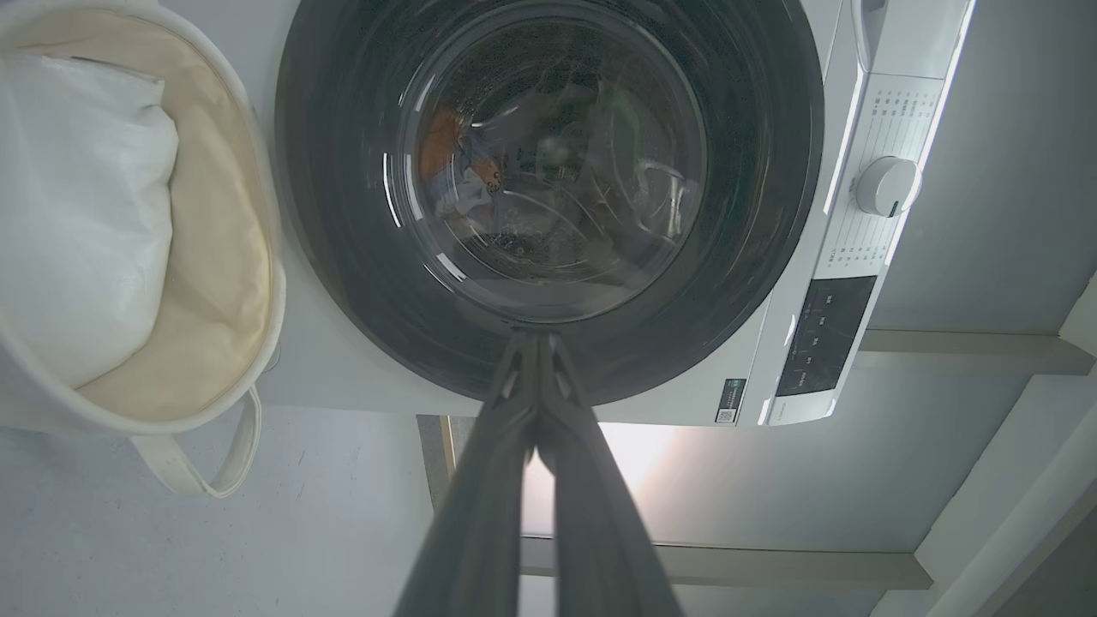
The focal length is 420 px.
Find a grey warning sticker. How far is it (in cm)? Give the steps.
Pixel: (733, 384)
Edges: (725, 421), (735, 379)
Size in pixels = √((735 - 725)² + (421 - 379)²) = 43 px
Real size ≈ 5.4 cm
Depth = focal length × real size / size in pixels = 420 × 5.4 / 43 = 52.7 cm
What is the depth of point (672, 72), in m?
0.380
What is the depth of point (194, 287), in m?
0.417
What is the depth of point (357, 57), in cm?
35.7
